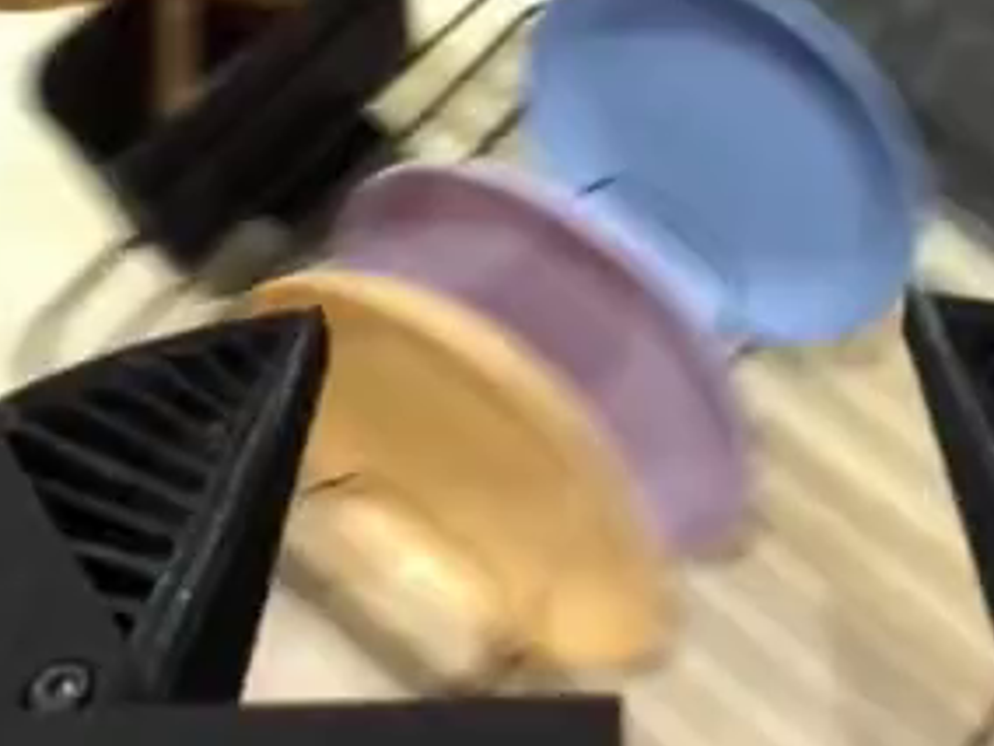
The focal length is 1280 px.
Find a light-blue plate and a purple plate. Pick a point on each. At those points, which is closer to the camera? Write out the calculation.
Light-blue plate: at (715, 113), depth ≈ 50.8 cm
Purple plate: at (460, 229), depth ≈ 44.3 cm
Depths: 44.3 < 50.8
Closer to the camera: purple plate
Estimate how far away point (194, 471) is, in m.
0.152
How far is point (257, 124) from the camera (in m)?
0.478
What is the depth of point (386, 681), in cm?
49.3
